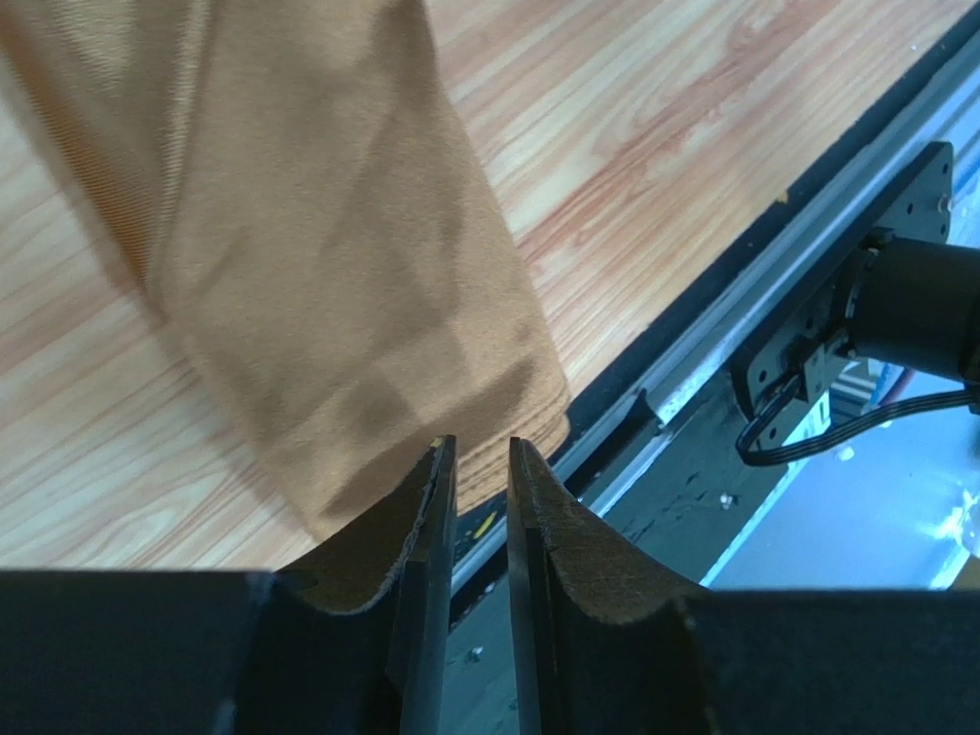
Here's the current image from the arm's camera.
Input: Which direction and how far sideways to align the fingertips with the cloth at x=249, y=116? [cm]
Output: For the cloth: 5 centimetres to the left.
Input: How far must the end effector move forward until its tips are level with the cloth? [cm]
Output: Looks like 6 centimetres.
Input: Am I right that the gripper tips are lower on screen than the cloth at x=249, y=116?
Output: Yes.
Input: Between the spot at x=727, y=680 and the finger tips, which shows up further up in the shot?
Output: In the shot, the finger tips appear further up.
